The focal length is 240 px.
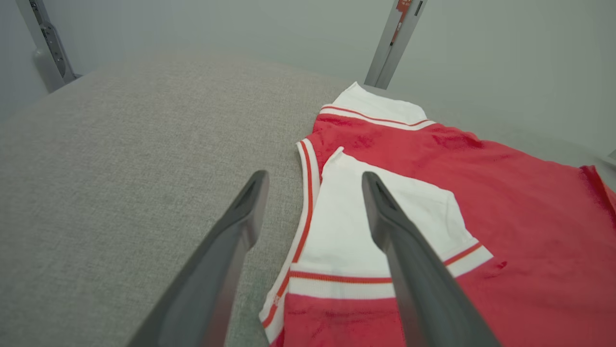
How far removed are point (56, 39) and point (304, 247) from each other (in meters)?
1.069

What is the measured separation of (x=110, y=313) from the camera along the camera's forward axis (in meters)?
0.121

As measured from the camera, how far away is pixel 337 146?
0.767 feet

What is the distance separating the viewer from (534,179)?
0.289 meters

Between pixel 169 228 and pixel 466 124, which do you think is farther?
pixel 466 124

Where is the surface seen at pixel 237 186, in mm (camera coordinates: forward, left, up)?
(193, 59, -18)

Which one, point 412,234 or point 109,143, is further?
point 109,143

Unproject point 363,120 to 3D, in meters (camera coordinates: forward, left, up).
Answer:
(0.278, -0.064, 0.053)

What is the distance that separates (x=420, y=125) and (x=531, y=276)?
7.63 inches

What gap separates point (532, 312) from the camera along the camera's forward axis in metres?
0.163

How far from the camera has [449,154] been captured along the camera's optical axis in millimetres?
280

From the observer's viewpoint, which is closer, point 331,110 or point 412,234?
point 412,234

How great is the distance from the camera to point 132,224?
155 mm

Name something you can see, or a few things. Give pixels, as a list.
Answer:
- red sticker (402,6)

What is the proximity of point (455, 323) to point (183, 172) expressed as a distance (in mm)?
199

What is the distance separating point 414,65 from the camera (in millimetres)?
696

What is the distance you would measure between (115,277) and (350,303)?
0.142m

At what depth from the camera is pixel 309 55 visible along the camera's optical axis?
0.695 m
